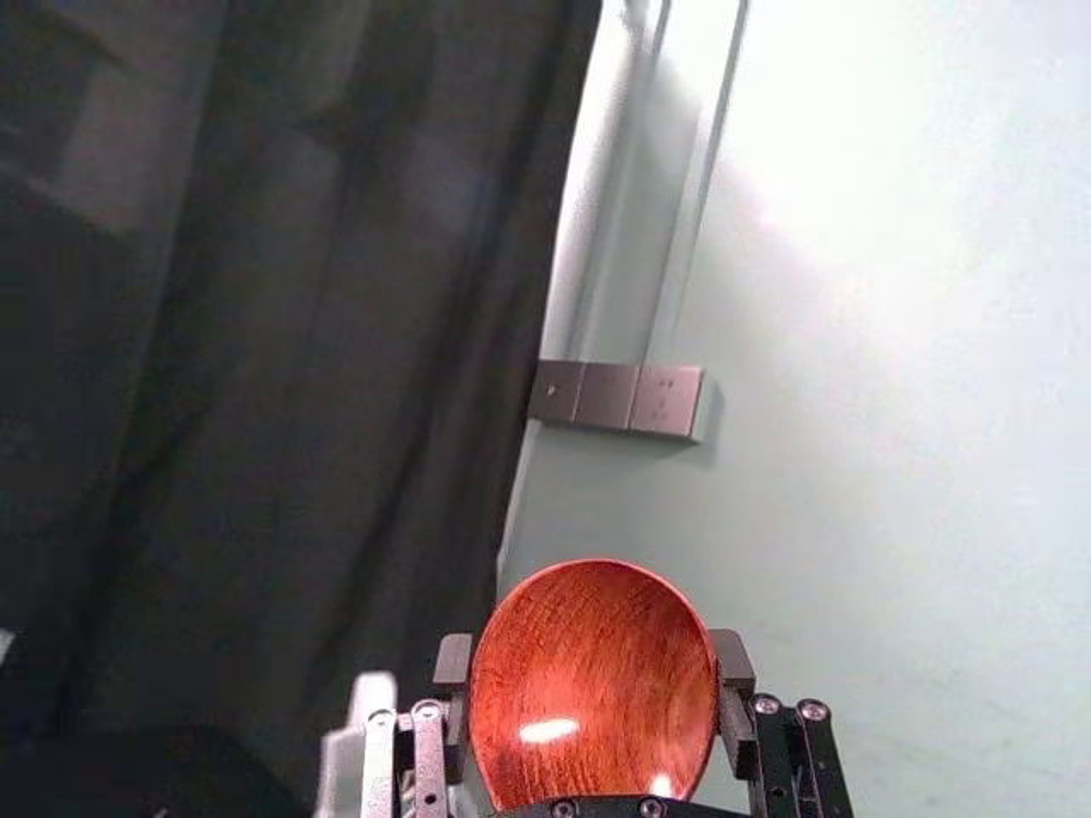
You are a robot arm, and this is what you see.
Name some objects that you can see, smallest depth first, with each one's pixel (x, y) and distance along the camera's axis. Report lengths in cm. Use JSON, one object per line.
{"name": "black curtain", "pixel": [275, 275], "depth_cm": 78.5}
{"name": "wall socket panel", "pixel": [616, 397], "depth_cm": 85.5}

